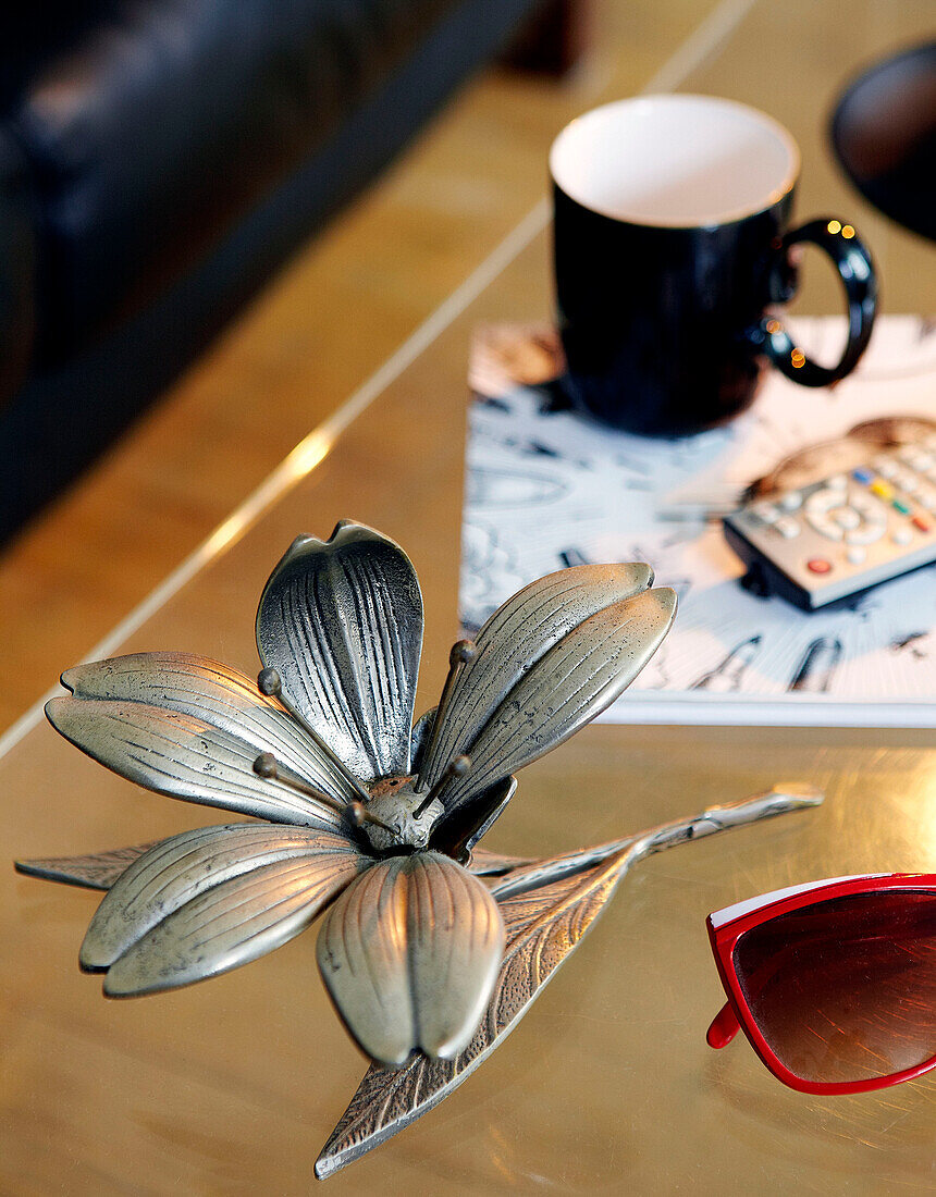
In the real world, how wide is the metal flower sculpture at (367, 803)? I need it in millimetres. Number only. 152
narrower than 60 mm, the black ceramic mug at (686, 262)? No
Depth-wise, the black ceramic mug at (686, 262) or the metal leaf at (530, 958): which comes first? metal leaf
